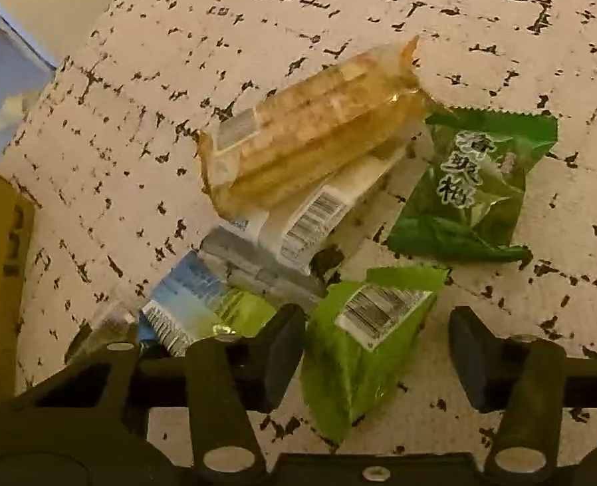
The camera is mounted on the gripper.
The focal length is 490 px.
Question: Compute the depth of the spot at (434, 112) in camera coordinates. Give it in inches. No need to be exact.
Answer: ~7 in

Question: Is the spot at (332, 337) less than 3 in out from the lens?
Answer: No

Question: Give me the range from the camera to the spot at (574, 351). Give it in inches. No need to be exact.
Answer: ~5 in

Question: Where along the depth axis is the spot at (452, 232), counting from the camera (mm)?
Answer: ~151 mm

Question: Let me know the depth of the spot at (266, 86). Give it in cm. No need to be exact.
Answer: ~25 cm

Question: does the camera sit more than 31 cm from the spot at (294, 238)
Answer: No

